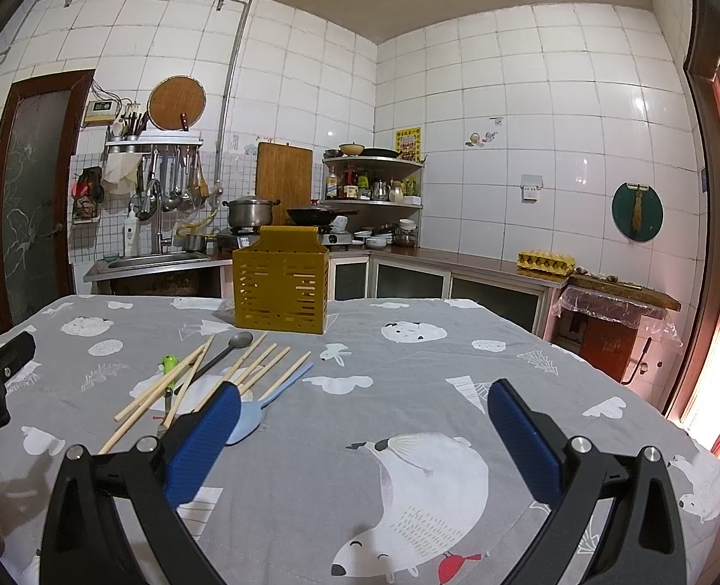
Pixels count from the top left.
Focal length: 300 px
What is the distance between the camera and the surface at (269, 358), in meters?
0.373 meters
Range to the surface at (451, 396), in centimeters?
30.6 centimeters
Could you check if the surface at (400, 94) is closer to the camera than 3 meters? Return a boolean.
True
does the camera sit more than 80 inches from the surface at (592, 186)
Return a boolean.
False
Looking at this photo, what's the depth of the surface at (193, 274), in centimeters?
118.7 centimeters
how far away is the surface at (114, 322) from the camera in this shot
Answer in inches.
16.1 inches
